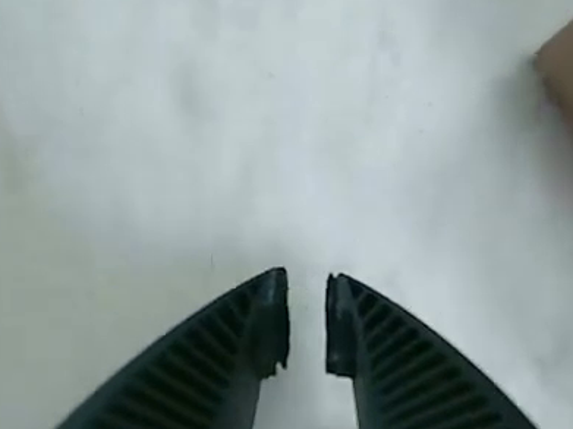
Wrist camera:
### Measure the straight-line distance from the surface at column 68, row 252 to the surface at column 520, row 62. (Unit: cm) Reply in plain English.
Between the surface at column 68, row 252 and the surface at column 520, row 62, the distance is 11.1 cm.

### Say the depth of the surface at column 460, row 76. (Unit: cm) Reply in plain English.
Looking through the camera, the surface at column 460, row 76 is about 14.9 cm away.

### camera to the surface at column 358, row 144 distance pls
(Unit: cm) Reply in plain English.
Measured from the camera, the surface at column 358, row 144 is 14.9 cm away.

### Of the surface at column 148, row 340 and the surface at column 192, row 352, which lies nearer to the camera? Reply in plain English.
Of the surface at column 148, row 340 and the surface at column 192, row 352, the one in front from the camera's view is the surface at column 192, row 352.

